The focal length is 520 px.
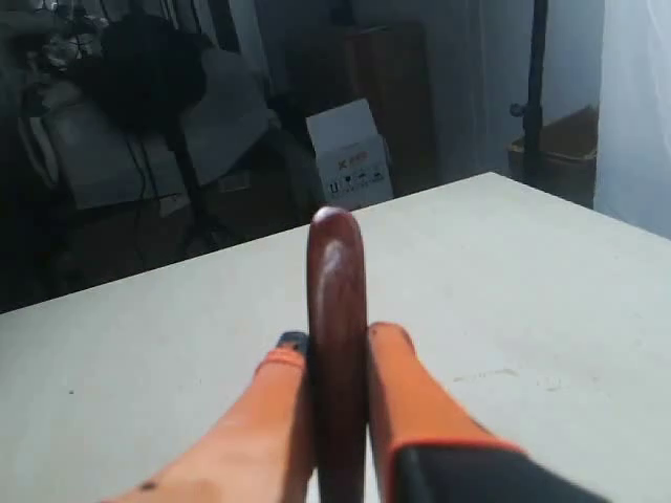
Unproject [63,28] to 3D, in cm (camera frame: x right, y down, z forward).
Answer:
(-104.2, -77.3, 200.8)

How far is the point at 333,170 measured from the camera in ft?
4.768

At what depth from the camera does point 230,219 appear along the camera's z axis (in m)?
1.644

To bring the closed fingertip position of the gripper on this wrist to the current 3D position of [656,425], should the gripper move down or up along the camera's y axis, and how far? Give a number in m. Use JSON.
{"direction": "down", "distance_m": 0.084}

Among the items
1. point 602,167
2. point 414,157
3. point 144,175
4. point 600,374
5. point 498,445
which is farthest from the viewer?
point 414,157

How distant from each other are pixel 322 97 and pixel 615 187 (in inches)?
50.16

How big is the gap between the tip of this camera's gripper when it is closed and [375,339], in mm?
17

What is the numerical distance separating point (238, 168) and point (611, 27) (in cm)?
116.9

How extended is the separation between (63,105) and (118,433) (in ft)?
4.252

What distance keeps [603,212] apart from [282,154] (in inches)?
43.75

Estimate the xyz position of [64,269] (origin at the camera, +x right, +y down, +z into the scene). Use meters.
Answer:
(-0.767, 0.115, 1.483)

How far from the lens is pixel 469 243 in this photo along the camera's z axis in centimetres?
57.0

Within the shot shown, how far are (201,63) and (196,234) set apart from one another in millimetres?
513

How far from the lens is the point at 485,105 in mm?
1427

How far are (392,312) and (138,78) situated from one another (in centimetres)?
125.2

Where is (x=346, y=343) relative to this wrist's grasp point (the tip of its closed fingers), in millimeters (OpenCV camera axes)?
(1, -10, -13)

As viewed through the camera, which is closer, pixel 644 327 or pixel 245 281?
pixel 644 327

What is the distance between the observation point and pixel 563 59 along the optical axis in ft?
3.419

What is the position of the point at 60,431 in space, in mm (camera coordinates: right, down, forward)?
(-208, 153, 396)

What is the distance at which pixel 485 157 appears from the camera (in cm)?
149.0

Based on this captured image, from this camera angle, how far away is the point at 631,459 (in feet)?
0.966

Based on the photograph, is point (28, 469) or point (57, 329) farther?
point (57, 329)

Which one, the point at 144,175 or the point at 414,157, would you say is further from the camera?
the point at 414,157

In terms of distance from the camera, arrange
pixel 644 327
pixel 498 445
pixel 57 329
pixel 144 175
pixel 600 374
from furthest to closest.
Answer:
pixel 144 175 > pixel 57 329 > pixel 644 327 > pixel 600 374 > pixel 498 445

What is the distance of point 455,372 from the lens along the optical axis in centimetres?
38.5

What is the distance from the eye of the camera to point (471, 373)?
381mm

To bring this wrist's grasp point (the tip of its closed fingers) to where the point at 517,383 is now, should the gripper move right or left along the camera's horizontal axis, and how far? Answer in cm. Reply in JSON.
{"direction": "right", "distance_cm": 12.7}
